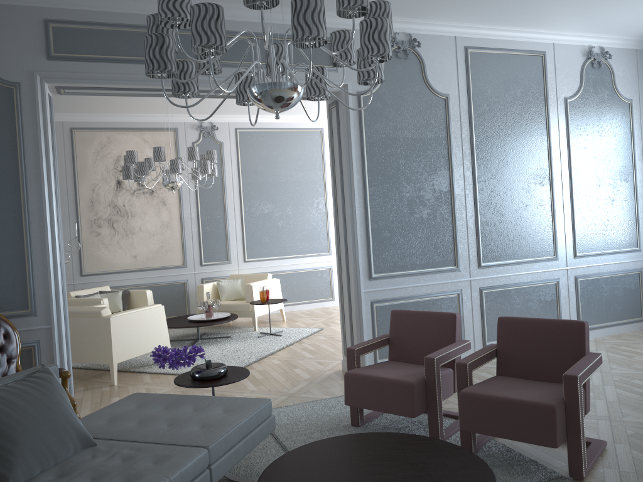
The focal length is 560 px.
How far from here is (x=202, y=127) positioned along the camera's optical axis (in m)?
7.42

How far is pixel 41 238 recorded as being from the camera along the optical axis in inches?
136

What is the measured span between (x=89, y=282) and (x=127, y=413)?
475 cm

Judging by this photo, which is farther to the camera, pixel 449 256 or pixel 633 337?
pixel 633 337

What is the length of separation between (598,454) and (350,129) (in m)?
2.66

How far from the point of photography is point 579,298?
499 centimetres

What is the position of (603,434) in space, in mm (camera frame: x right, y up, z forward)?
(1468, -1061, 2903)

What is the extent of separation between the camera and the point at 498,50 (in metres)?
4.70

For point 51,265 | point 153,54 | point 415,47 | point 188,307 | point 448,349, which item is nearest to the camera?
point 153,54

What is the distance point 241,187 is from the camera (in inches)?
299

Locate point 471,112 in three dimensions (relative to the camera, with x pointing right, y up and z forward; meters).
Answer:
(1.24, 0.99, 4.60)

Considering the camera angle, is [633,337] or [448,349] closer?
[448,349]

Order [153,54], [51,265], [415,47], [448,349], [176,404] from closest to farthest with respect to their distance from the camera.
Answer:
[153,54] → [176,404] → [448,349] → [51,265] → [415,47]

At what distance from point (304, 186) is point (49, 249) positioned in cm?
475

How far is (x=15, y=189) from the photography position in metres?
3.42

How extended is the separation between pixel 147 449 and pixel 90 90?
249 cm

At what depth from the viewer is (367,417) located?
3295 mm

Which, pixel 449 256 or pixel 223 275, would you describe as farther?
pixel 223 275

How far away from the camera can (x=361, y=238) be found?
4243mm

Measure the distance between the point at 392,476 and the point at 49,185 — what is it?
2.71 m

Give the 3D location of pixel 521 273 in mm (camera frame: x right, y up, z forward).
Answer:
(1712, -365, 4767)

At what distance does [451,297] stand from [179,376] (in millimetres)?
2344

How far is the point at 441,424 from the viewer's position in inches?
114
